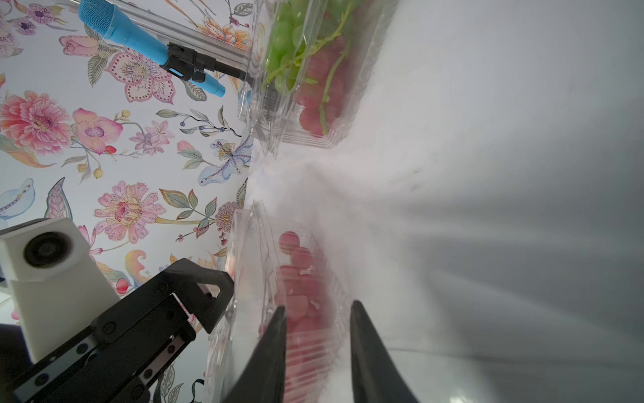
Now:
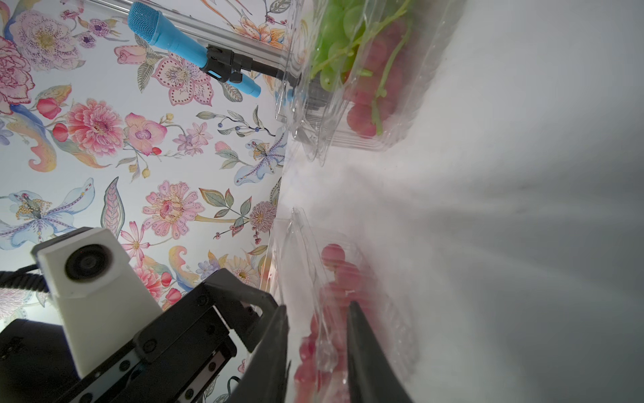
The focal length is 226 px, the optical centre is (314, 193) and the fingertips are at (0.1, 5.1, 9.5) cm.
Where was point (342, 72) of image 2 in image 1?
[291, 79]
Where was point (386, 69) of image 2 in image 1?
[329, 79]
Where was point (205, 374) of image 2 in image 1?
[164, 356]
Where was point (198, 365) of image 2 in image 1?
[157, 348]
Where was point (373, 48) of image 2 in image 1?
[313, 62]
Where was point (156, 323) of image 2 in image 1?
[114, 309]
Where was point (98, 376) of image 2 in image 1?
[54, 359]
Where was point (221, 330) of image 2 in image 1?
[180, 315]
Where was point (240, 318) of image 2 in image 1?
[200, 302]
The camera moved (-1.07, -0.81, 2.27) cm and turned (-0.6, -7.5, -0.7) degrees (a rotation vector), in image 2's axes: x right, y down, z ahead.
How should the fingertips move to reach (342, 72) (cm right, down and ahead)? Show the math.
Match in image 1: (291, 79)
Lens distortion: small
Corrected for the turn = (291, 79) rotated by (0.6, 7.5, 0.7) degrees = (322, 76)
Shift in x = 322 − 342 = -20 px
Pixels from centre = 322 − 314 = 8 px
Depth = (focal length × move right − pixels from centre × move ahead) ÷ shift = (226 × (-1.07) − 8 × 2.27) ÷ (-20) = (-241.82 − 18.16) ÷ (-20) = -259.98 ÷ (-20) = 13.0 cm
Right of the camera ≈ 1.6 cm
Down from the camera ≈ -6.5 cm
Offset = (right, down, depth) − fingertips = (1.6, -6.5, 13.0) − (0.1, 5.1, 9.5) = (1.5, -11.6, 3.5) cm
Would closing now pinch that exact spot? no
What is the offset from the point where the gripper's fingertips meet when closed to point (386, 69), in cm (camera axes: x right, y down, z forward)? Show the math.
Match in image 1: (329, 79)
Lens distortion: small
Corrected for the turn = (329, 79) rotated by (0.6, 7.5, 0.7) degrees = (361, 74)
Shift in x = 361 − 386 = -25 px
Pixels from centre = 361 − 314 = 47 px
Depth = (focal length × move right − pixels from centre × move ahead) ÷ shift = (226 × (-1.07) − 47 × 2.27) ÷ (-25) = (-241.82 − 106.69) ÷ (-25) = -348.51 ÷ (-25) = 13.9 cm
Right of the camera ≈ 4.5 cm
Down from the camera ≈ -7.1 cm
Offset = (right, down, depth) − fingertips = (4.5, -7.1, 13.9) − (0.1, 5.1, 9.5) = (4.4, -12.2, 4.4) cm
Would closing now pinch that exact spot? no
